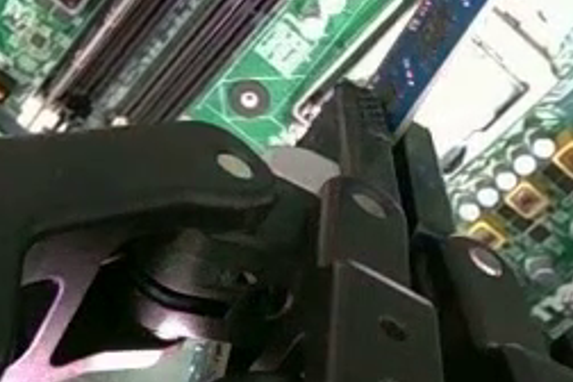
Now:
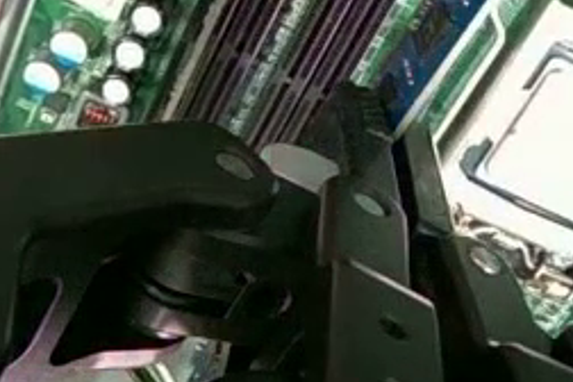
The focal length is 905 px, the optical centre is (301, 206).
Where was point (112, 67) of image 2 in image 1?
out of view
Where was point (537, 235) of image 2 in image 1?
hidden
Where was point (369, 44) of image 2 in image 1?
out of view
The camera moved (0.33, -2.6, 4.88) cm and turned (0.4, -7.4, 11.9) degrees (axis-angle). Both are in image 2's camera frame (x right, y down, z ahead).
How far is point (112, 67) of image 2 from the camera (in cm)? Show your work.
Match in image 1: out of view, so can't triangulate
Depth ≈ 19.2 cm
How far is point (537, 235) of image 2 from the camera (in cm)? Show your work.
Match in image 1: hidden, so can't triangulate
Depth ≈ 21.3 cm
